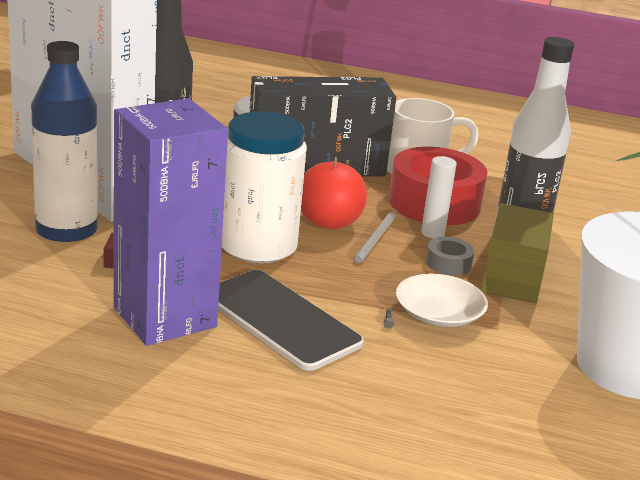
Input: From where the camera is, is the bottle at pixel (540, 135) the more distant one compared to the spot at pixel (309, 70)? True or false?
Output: false
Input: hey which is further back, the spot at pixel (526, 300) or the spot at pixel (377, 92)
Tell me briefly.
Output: The farther one is the spot at pixel (377, 92).
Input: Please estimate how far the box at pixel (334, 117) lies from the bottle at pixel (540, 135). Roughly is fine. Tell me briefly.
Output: Roughly 0.3 meters in a straight line.
